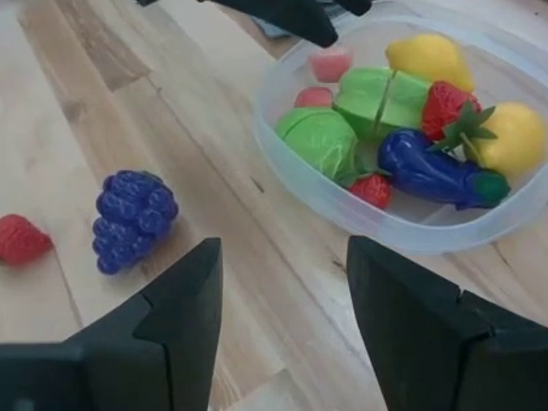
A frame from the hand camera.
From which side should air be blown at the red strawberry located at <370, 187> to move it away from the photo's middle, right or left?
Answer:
Left.
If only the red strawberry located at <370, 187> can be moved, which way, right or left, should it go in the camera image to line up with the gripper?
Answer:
Left.
